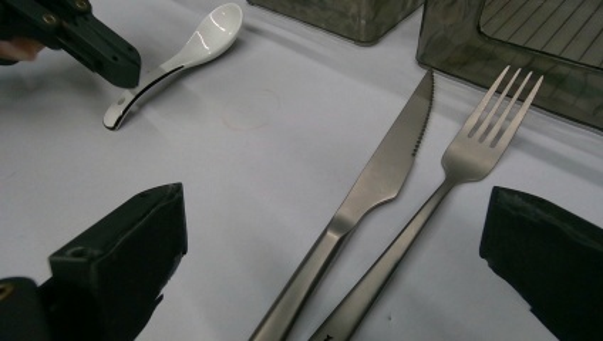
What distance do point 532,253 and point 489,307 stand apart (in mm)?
56

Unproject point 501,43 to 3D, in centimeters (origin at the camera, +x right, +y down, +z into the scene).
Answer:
(10.4, -6.7, 15.9)

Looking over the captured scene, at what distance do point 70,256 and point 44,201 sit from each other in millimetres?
175

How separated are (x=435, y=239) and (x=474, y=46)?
0.365 feet

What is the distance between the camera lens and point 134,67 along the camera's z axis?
0.608 feet

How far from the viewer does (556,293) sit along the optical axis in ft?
0.224

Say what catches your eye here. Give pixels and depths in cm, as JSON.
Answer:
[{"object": "spoon", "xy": [192, 43], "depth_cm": 24.2}, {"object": "knife", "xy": [384, 178], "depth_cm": 15.4}]

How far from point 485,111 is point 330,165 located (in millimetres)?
91

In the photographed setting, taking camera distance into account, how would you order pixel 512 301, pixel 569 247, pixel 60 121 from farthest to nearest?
1. pixel 60 121
2. pixel 512 301
3. pixel 569 247

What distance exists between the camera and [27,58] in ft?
0.626

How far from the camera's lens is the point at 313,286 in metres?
0.129

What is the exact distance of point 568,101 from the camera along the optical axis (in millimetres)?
156

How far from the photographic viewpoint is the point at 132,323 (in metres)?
0.063

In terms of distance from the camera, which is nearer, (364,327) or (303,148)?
(364,327)

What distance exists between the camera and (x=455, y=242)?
13.2 centimetres

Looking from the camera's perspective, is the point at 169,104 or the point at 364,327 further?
the point at 169,104

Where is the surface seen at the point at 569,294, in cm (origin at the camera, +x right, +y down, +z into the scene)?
(5.8, 2.6, 6.6)

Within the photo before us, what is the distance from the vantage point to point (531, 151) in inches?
6.04
